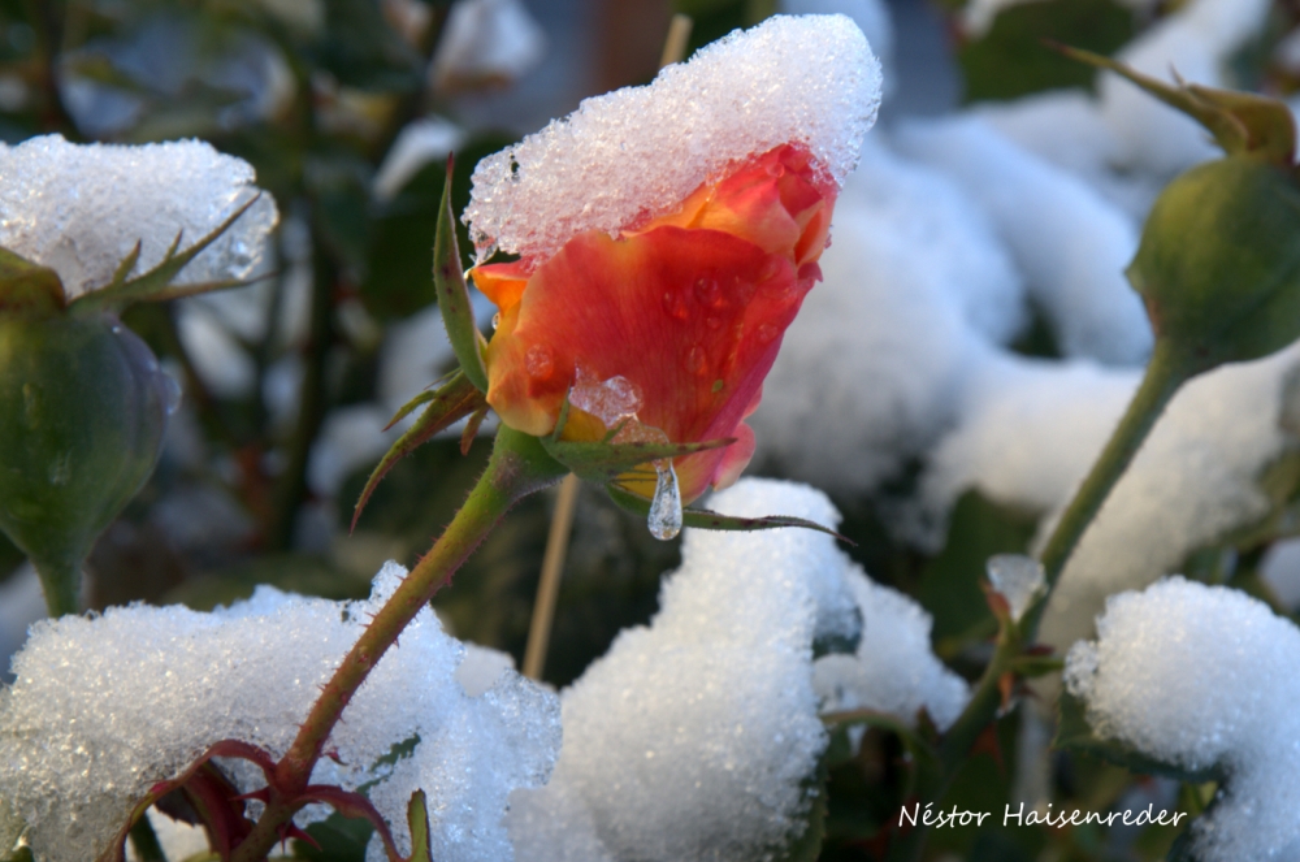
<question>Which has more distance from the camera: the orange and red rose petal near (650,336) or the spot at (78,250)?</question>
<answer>spot at (78,250)</answer>
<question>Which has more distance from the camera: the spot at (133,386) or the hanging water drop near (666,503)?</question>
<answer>spot at (133,386)</answer>
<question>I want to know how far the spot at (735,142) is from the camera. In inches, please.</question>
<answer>6.6</answer>
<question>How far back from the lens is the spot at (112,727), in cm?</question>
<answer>18.0</answer>
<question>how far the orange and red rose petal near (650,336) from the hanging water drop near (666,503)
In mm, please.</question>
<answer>17</answer>
